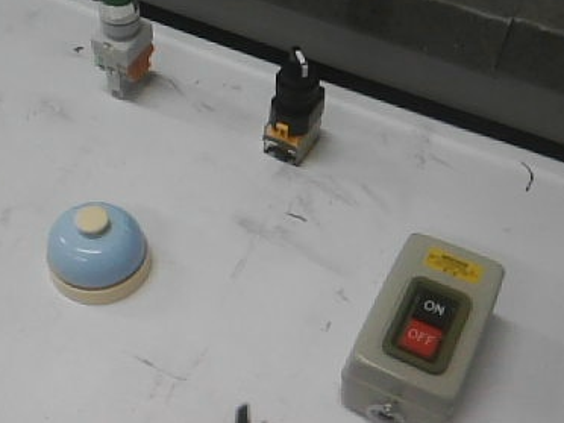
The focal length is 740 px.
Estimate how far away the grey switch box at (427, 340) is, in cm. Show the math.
True size ≈ 5.4 cm
Edges: (368, 317), (472, 357)
Apparent size = √((472 − 368)² + (357 − 317)²) = 111 px
Depth = focal length × true size / apparent size = 740 × 5.4 / 111 = 36.0 cm
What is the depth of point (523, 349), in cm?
43.1
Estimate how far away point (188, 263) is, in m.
0.465
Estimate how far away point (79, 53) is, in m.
0.579
